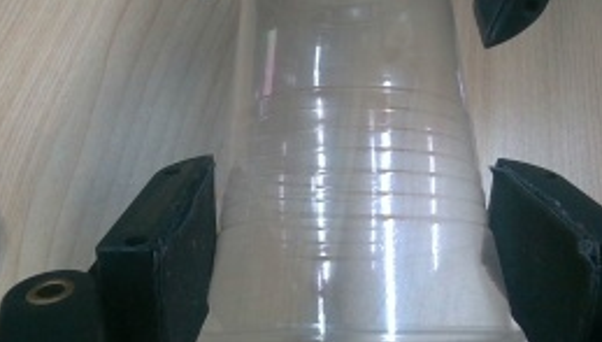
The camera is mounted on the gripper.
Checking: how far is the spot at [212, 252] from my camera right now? about 9.3 cm
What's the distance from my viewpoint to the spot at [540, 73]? about 22.6 cm
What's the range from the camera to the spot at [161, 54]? about 22.8 cm
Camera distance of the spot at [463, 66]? about 22.7 cm
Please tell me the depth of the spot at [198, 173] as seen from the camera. about 9.4 cm
